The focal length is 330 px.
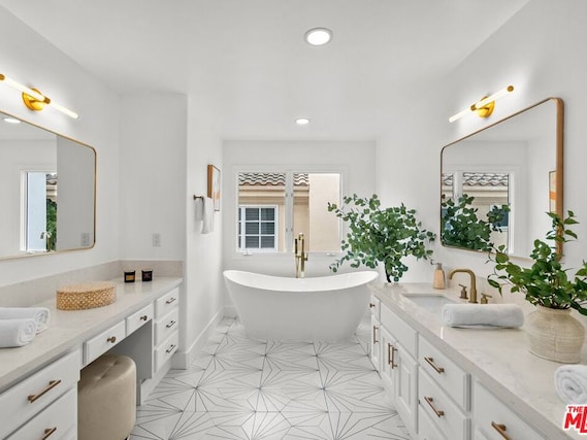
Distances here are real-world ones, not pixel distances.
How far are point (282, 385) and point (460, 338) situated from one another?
168 centimetres

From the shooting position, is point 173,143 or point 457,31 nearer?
point 457,31

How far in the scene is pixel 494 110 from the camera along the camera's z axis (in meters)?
1.95

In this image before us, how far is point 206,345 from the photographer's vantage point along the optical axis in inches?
135

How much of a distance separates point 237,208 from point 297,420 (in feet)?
9.50

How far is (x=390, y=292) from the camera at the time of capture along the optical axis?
2.35 metres

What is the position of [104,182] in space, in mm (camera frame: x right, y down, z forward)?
(-1556, -306, 2638)

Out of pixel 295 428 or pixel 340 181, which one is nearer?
pixel 295 428

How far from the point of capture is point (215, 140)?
3969mm

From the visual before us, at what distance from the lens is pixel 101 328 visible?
161 centimetres

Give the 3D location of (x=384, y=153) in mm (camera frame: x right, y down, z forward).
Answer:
(1126, -835, 4111)

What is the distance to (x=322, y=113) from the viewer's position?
133 inches

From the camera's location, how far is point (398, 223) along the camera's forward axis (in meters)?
2.70

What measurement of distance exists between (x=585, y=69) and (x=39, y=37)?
9.22 ft

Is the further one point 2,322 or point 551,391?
point 2,322

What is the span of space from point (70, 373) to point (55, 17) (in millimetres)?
1837

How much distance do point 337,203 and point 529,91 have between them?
3034mm

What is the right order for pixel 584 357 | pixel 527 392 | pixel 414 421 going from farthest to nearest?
pixel 414 421 > pixel 584 357 > pixel 527 392

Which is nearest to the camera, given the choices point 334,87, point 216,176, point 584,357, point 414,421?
point 584,357

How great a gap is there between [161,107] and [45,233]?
4.65ft

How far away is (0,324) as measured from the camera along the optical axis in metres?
1.22

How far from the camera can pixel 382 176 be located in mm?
4213

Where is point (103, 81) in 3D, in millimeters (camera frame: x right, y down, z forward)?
(-1517, -1103, 2557)
